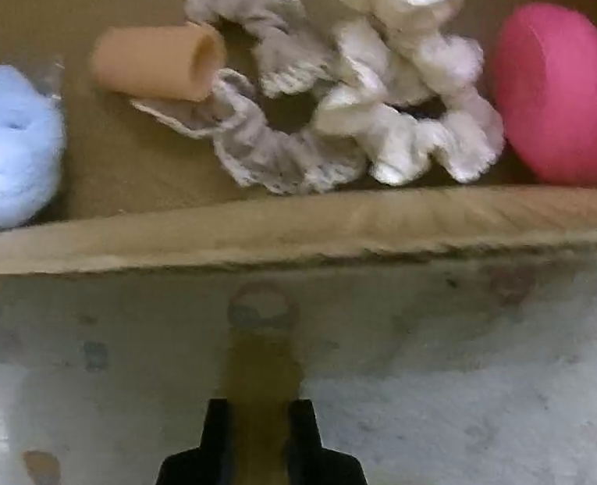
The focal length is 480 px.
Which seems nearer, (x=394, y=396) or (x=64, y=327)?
(x=394, y=396)

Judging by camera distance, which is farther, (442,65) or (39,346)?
(39,346)

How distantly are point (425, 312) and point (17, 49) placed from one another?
18.5 centimetres

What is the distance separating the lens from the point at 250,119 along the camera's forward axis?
0.115 m

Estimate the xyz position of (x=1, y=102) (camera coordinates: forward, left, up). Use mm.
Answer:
(118, 86, 44)

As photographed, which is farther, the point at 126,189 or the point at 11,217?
the point at 126,189

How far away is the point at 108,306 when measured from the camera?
139 mm

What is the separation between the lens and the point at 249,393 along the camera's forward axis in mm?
124

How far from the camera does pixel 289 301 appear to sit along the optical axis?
0.127 m

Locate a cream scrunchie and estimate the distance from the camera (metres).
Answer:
(410, 81), 0.110 metres

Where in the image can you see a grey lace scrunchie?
[257,123]

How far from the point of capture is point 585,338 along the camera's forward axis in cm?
10.6

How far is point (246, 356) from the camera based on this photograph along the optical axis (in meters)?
0.126

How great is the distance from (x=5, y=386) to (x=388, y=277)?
0.136 metres

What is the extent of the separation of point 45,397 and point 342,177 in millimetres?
118

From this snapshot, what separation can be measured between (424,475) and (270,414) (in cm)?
4.4

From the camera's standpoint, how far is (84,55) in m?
0.157

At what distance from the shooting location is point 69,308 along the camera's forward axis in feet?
0.469

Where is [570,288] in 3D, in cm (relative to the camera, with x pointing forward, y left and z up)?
(11.2, -7.2, -1.0)

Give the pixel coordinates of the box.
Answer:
[343, 230]
